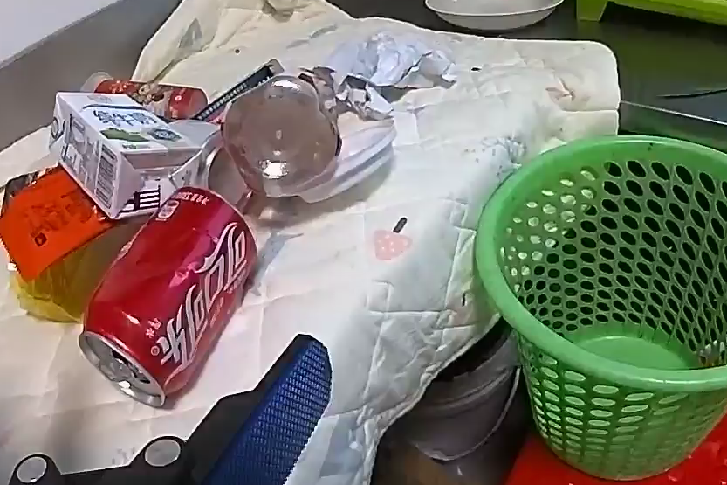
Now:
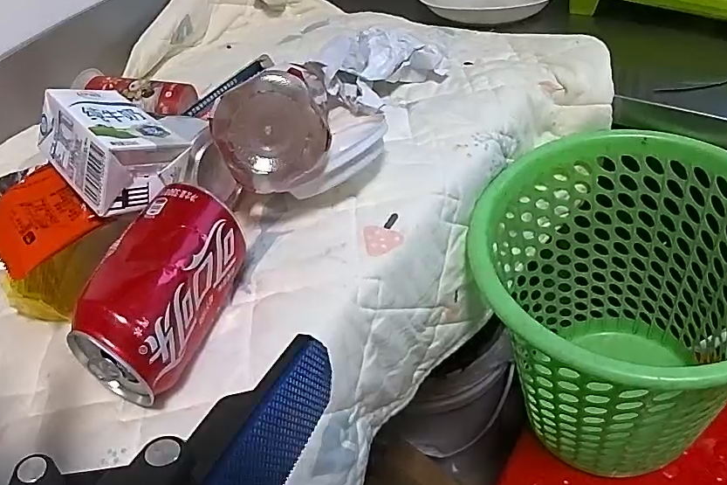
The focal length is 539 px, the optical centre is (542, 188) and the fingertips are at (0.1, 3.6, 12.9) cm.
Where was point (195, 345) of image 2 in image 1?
[206, 347]
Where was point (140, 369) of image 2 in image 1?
[151, 369]
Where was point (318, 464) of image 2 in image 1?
[325, 465]
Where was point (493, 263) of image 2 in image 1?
[501, 267]
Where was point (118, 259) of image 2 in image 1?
[129, 261]
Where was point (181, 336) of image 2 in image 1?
[192, 337]
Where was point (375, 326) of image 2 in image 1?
[384, 329]
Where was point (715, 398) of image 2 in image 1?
[719, 401]
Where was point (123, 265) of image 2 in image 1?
[134, 267]
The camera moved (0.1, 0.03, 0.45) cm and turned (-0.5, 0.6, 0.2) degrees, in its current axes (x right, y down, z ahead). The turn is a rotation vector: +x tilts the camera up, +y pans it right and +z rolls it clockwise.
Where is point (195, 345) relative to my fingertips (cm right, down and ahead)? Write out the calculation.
Same point in image 1: (206, 347)
Lens distortion: too large to triangulate
Depth ~ 22.5 cm
Right of the camera ~ -17.8 cm
Down from the camera ~ 8.0 cm
Offset = (right, down, depth) - fingertips = (-17.8, 8.0, 22.5) - (0.1, 3.6, 12.9) = (-17.9, 4.4, 9.6) cm
Is that point where the fingertips would close? no
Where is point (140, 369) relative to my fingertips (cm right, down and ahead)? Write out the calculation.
Same point in image 1: (151, 369)
Lens distortion: too large to triangulate
Depth ~ 18.0 cm
Right of the camera ~ -17.9 cm
Down from the camera ~ 8.0 cm
Offset = (right, down, depth) - fingertips = (-17.9, 8.0, 18.0) - (0.1, 3.6, 12.9) = (-18.0, 4.4, 5.1) cm
Is that point where the fingertips would close? no
